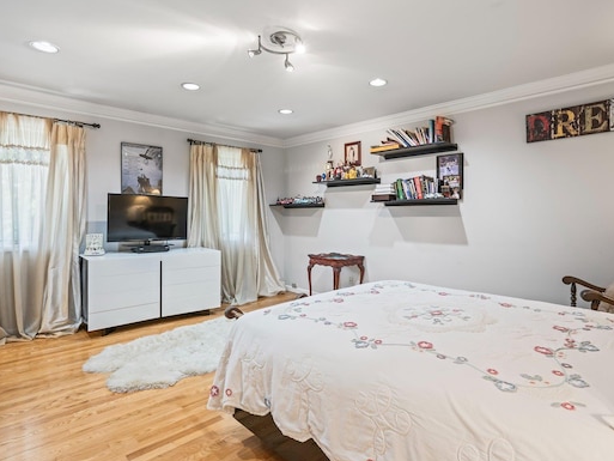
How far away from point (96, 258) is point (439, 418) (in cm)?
367

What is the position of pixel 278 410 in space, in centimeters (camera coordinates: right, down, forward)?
(-13, 81, 165)

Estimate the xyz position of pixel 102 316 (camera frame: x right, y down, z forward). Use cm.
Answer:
(-206, 87, 376)

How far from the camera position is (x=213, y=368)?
2966 mm

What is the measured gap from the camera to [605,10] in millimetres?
2025

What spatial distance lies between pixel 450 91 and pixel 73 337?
4459 mm

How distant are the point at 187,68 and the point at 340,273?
3.01m

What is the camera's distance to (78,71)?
10.1ft

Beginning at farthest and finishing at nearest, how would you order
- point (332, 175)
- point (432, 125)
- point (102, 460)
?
1. point (332, 175)
2. point (432, 125)
3. point (102, 460)

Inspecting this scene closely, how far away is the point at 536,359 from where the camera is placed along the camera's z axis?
1404 mm

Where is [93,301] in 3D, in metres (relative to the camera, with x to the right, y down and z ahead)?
(-2.12, 0.70, 3.71)

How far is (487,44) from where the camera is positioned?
2.47 metres

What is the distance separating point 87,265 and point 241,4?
2.94m

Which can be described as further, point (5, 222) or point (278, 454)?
point (5, 222)

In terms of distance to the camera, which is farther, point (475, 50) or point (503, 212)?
point (503, 212)

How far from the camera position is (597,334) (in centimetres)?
169

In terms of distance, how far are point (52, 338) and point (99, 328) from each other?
0.44m

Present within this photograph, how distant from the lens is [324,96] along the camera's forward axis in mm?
3598

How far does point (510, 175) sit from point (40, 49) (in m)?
4.03

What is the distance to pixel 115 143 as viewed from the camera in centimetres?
423

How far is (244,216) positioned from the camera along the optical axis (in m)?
5.28

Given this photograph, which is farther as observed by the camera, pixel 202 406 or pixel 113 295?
pixel 113 295

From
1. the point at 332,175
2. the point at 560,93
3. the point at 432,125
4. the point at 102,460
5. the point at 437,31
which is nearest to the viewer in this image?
the point at 102,460
